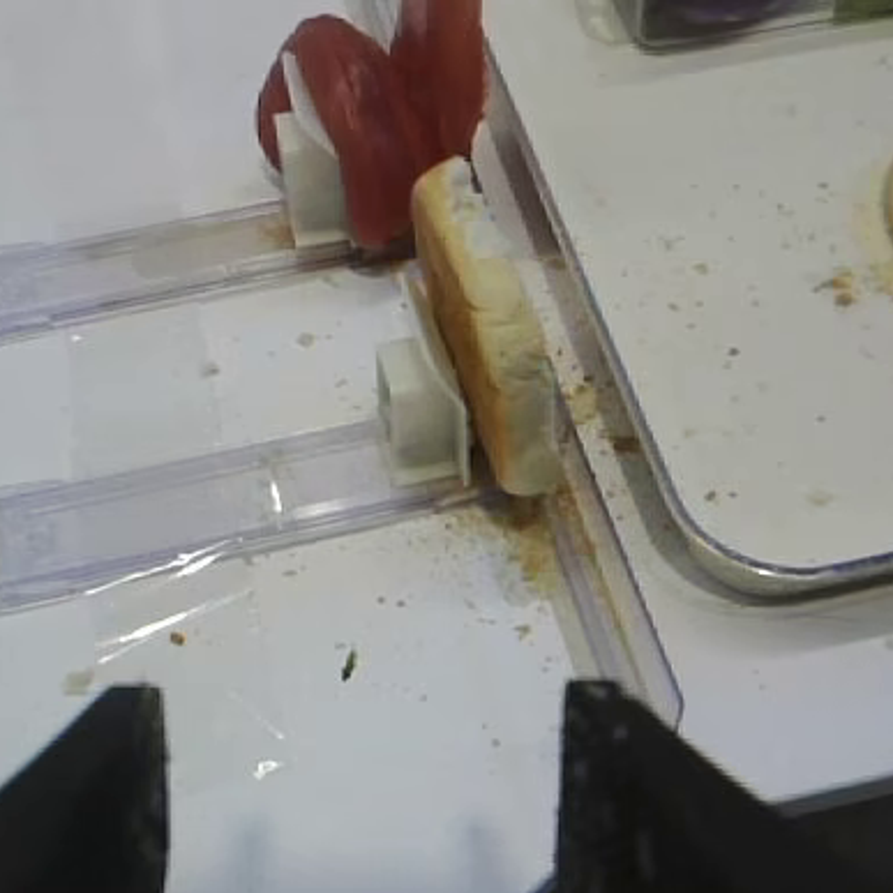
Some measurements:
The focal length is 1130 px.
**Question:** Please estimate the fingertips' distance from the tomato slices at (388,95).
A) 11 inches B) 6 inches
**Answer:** A

